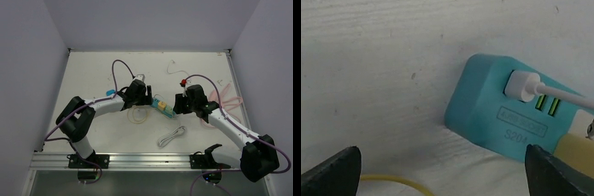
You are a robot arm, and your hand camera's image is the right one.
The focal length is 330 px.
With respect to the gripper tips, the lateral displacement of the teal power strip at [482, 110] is 0.7 inches right.
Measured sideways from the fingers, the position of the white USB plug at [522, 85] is 1.4 inches right.
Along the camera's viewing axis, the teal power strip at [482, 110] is 6.6 inches out.
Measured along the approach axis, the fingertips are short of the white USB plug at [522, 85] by 1.1 inches.
